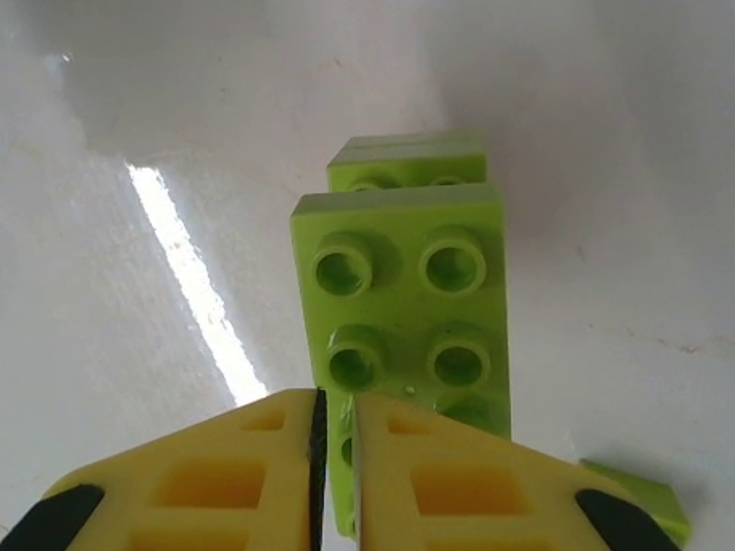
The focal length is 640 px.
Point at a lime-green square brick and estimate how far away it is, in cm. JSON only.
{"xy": [400, 265], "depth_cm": 9.6}
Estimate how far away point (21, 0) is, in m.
0.21
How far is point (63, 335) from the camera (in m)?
0.24
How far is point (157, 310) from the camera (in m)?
0.23
